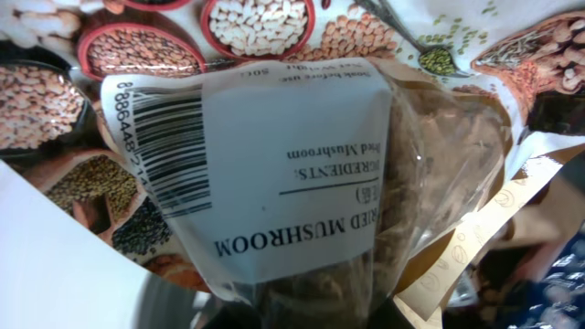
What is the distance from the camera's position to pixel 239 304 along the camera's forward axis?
6.2 centimetres

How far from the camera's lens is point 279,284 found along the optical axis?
67 mm

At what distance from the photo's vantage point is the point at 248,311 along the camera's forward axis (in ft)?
0.201

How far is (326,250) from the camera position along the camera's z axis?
7.0cm

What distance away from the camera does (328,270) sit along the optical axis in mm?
69

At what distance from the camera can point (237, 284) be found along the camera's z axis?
0.223 feet

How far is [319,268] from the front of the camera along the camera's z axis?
6.9 cm
